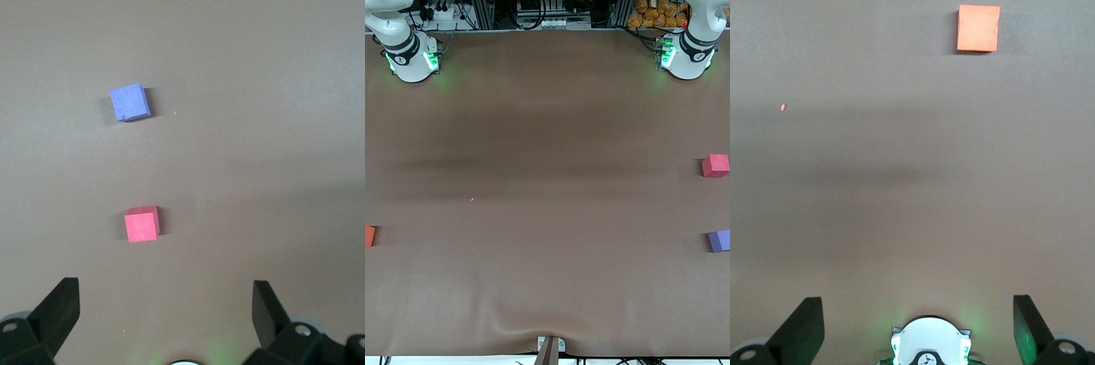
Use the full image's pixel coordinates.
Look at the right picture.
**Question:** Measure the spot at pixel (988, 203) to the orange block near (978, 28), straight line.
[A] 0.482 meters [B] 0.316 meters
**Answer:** B

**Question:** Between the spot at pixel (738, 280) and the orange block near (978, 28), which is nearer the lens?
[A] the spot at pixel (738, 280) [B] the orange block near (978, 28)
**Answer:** B

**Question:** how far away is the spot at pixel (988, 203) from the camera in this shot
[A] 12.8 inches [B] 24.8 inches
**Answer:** B

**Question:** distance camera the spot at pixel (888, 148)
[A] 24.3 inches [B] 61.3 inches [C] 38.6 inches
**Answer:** A

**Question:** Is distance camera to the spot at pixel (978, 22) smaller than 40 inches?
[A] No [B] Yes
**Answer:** B

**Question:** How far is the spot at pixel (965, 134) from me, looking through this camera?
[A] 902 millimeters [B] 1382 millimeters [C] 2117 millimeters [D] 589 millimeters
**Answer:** D

